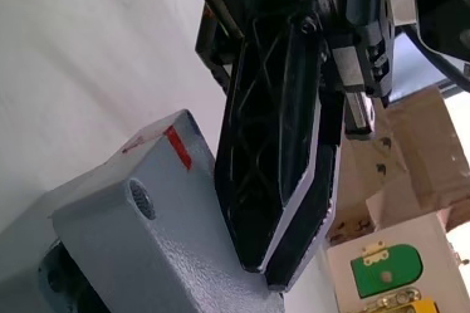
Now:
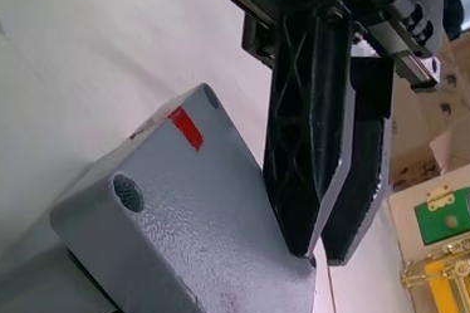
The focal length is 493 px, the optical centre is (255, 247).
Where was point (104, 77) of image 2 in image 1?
[65, 105]
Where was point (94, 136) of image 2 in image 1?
[51, 164]
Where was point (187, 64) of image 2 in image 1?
[145, 101]
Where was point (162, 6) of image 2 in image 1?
[124, 42]
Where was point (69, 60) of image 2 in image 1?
[31, 84]
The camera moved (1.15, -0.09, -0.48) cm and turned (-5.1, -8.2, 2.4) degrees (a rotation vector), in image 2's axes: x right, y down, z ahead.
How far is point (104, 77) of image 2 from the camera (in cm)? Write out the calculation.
Match in image 1: (65, 105)
Lens distortion: small
Without the rotation = (65, 105) rotated by (5.1, 8.2, -2.4) degrees = (132, 70)
Shift in x = 132 - 104 = 28 px
Pixels from centre = 132 - 255 = -123 px
Depth = (focal length * move right - pixels from centre * move ahead) / shift = (493 * 1.15 - (-123) * (-0.48)) / 28 = (566.95 - 59.04) / 28 = 507.91 / 28 = 18.1 cm
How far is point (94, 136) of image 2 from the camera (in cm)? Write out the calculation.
Match in image 1: (51, 164)
Lens distortion: small
Without the rotation = (51, 164) rotated by (5.1, 8.2, -2.4) degrees = (123, 130)
Shift in x = 123 - 94 = 29 px
Pixels from centre = 123 - 255 = -132 px
Depth = (focal length * move right - pixels from centre * move ahead) / shift = (493 * 1.15 - (-132) * (-0.48)) / 29 = (566.95 - 63.36) / 29 = 503.59 / 29 = 17.4 cm
